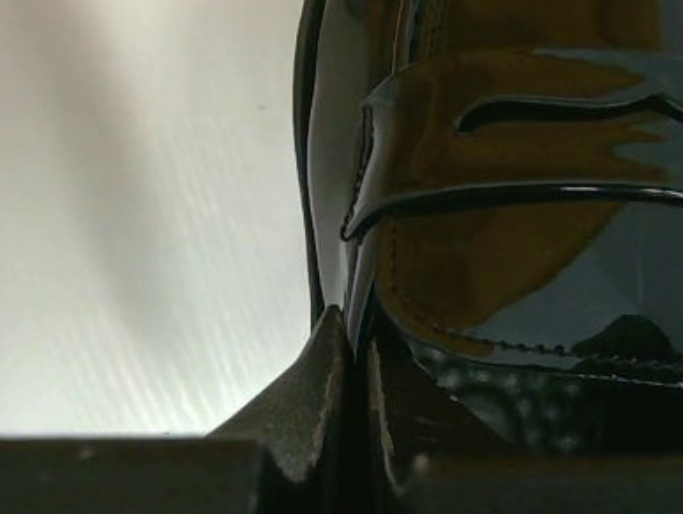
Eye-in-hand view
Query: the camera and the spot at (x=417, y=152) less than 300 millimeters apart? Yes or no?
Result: yes
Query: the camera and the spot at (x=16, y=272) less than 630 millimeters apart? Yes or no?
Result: yes
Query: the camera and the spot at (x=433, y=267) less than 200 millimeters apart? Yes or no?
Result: yes
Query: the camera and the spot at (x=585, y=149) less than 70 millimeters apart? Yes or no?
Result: no
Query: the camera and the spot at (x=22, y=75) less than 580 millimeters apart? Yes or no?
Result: yes
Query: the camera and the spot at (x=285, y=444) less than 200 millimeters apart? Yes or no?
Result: yes
